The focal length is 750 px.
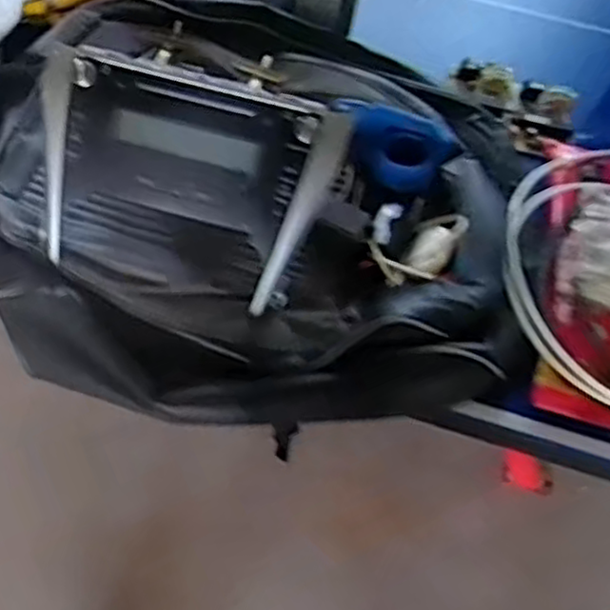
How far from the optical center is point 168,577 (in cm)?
159.1

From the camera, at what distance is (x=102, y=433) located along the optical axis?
5.279 ft

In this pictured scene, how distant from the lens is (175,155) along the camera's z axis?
2.556 feet

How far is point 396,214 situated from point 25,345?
466 mm

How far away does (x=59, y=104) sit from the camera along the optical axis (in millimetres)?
763

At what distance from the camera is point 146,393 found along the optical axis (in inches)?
31.80

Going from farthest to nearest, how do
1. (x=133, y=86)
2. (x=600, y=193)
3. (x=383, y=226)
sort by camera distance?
(x=600, y=193) → (x=383, y=226) → (x=133, y=86)

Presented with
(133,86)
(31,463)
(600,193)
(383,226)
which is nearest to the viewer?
(133,86)

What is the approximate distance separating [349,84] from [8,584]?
1297mm

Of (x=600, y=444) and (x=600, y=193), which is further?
(x=600, y=193)

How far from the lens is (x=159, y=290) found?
2.768 ft

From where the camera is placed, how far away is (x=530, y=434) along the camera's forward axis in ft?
3.020

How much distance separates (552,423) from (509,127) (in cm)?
43.9

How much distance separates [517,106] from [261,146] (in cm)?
52.2

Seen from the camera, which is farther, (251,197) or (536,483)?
(536,483)

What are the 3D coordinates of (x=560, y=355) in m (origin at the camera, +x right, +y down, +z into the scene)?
(0.283, 0.055, 0.896)

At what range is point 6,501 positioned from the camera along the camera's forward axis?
1618 millimetres

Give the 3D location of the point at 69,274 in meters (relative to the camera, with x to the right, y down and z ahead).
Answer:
(-0.270, -0.035, 0.832)

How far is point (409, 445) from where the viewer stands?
68.92 inches

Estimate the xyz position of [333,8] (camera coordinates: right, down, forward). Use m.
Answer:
(0.038, -0.418, 1.054)

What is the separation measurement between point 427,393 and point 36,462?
3.503 feet

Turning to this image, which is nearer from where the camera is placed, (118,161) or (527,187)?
(118,161)

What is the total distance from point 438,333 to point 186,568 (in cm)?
98.6
